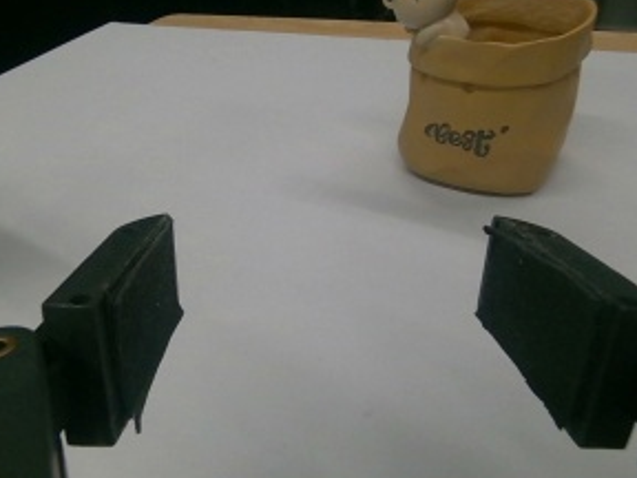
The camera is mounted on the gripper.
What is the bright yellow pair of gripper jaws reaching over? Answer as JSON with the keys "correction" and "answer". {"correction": "The gripper jaws are very dark, not bright yellow.", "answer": "They are over a white surface."}
Estimate the distance that separates pixel (149, 45) and the tan pot at (494, 102). A rough figure will do. Say it as you would aloud. forty-three centimetres
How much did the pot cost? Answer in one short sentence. I can't tell the pot's price from the photo.
How far is the tan pot at (494, 102) from where the picture was taken? A rough figure will do. Say it as you would aloud. twenty-one centimetres
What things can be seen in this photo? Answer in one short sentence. There is a tan pot with a small pale figure at its rim on a white surface, with two dark gripper jaws in front.
